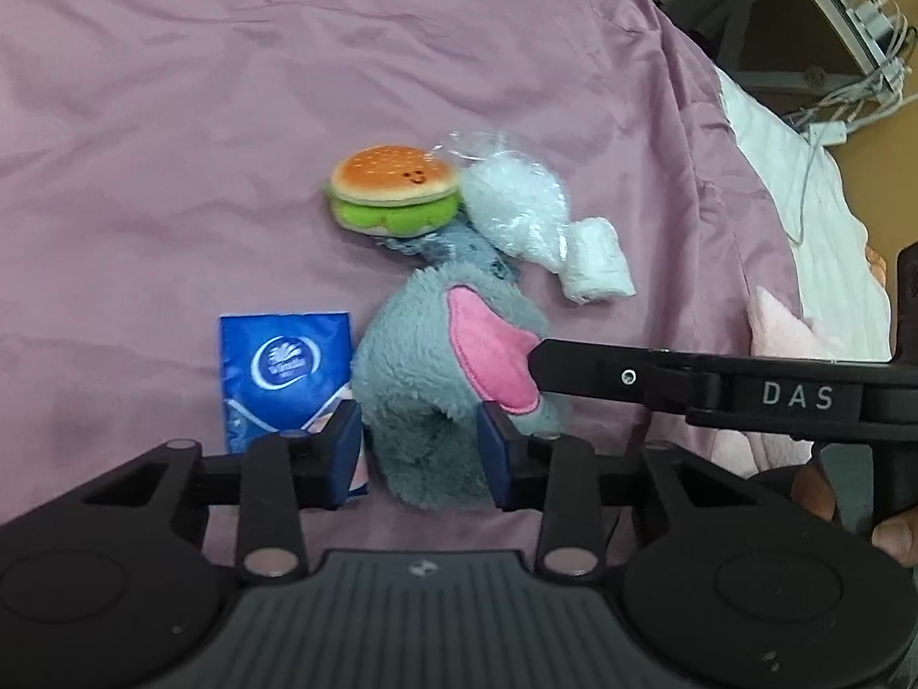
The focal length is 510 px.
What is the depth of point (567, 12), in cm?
39.9
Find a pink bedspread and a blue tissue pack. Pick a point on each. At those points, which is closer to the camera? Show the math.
Pink bedspread: pixel (126, 87), depth ≈ 21.4 cm
Blue tissue pack: pixel (283, 364), depth ≈ 18.2 cm
Compare the depths: 18.2 < 21.4
Closer to the camera: blue tissue pack
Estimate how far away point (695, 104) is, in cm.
45.0
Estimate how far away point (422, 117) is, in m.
0.286
